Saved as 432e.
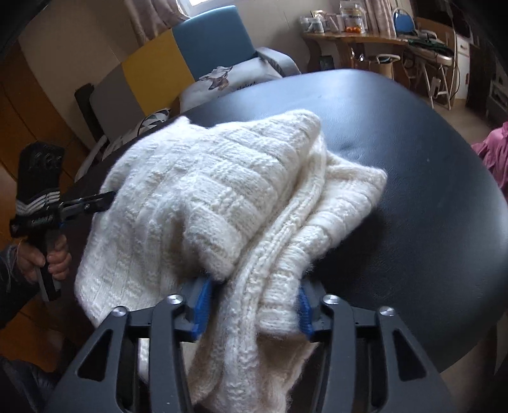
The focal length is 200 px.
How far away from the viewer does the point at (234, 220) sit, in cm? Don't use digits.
Ten centimetres
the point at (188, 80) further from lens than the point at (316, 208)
Yes
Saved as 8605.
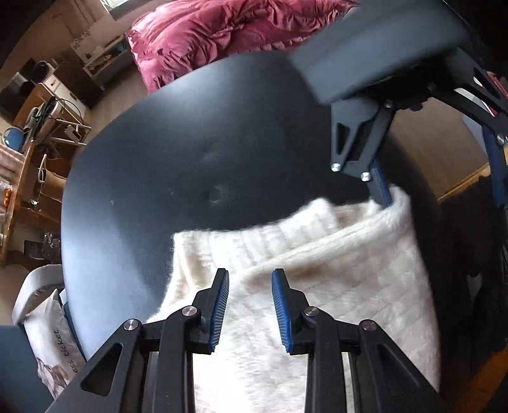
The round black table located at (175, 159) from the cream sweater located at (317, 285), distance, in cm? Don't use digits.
Twenty-three centimetres
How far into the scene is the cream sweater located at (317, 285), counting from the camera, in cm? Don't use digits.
Sixteen centimetres
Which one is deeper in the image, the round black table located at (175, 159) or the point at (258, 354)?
The round black table located at (175, 159)
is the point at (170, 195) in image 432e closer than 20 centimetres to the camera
Yes
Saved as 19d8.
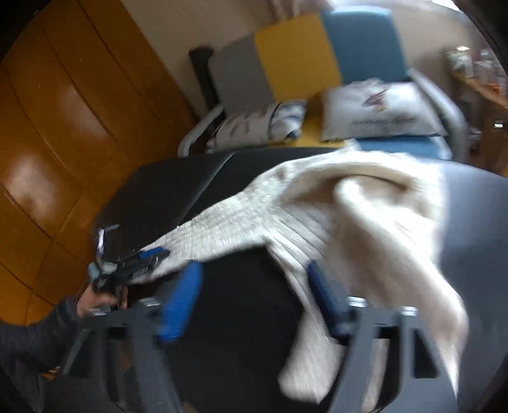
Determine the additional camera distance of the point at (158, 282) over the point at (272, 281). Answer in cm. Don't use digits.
Eight centimetres
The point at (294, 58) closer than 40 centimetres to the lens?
No
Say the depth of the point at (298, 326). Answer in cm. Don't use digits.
Twenty-one centimetres
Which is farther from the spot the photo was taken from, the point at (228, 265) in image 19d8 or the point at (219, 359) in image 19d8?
The point at (228, 265) in image 19d8
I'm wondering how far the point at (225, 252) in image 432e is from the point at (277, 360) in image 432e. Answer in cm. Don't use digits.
Seven centimetres
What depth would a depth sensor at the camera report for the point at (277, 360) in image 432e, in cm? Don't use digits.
Nine centimetres
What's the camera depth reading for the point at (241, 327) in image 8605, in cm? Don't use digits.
Fifteen centimetres
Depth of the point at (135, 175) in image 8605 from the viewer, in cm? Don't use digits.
Twenty-four centimetres
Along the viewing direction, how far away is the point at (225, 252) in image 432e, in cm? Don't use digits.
Ten centimetres
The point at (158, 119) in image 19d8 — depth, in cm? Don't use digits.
One hundred twenty-eight centimetres
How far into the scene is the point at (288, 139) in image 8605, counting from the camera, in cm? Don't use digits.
Twenty-three centimetres
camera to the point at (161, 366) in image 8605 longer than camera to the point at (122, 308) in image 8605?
No
